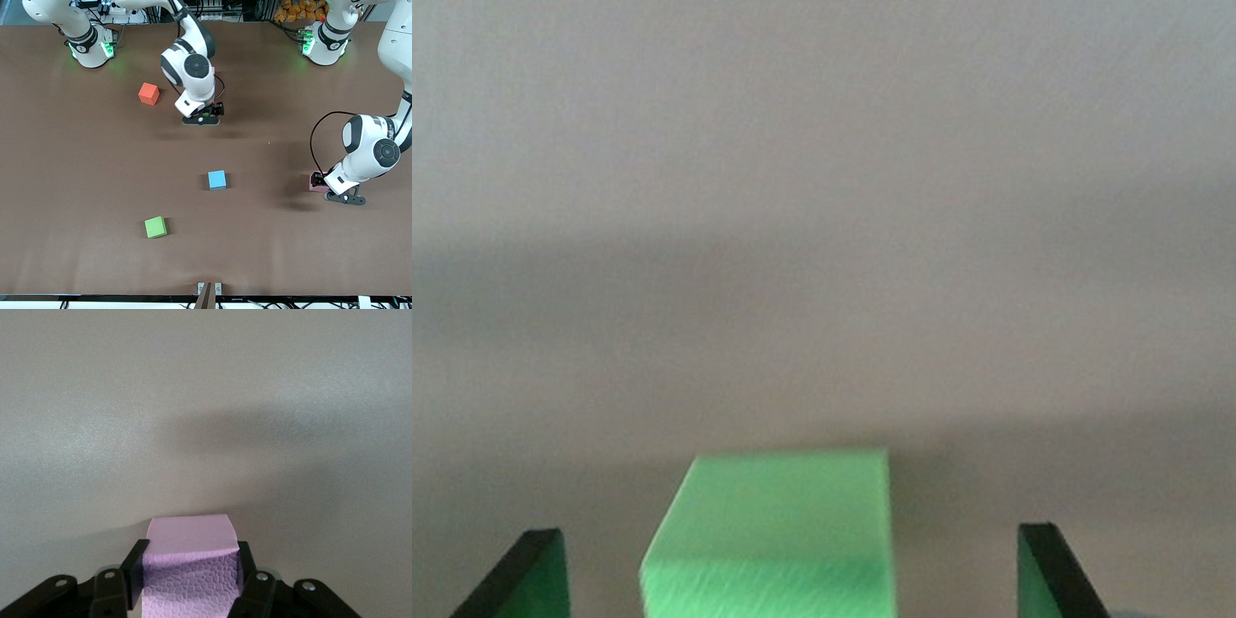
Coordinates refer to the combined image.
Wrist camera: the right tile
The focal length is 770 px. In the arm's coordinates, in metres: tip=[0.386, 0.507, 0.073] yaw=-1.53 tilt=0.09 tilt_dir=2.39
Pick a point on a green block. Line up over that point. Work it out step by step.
Green block: pixel (773, 571)
Where the gripper would land: (823, 411)
Error right in the picture ≈ -0.005 m
Error up in the picture ≈ -0.011 m
Picture right, in the arm's axes = (cos(yaw), sin(yaw)) = (cos(-1.53), sin(-1.53)) = (0.041, -0.999)
Picture up, in the arm's axes = (-sin(yaw), cos(yaw)) = (0.999, 0.041)
Move = error right · picture right + error up · picture up = -0.005 · (0.041, -0.999) + (-0.011) · (0.999, 0.041) = (-0.011, 0.005) m
Target = tip + move = (0.386, 0.507) + (-0.011, 0.005) = (0.375, 0.512) m
Distance to move = √((-0.011)² + 0.005²) = 0.012 m
Lined up before moving (within 0.02 m)? 0.012 < 0.02, so yes
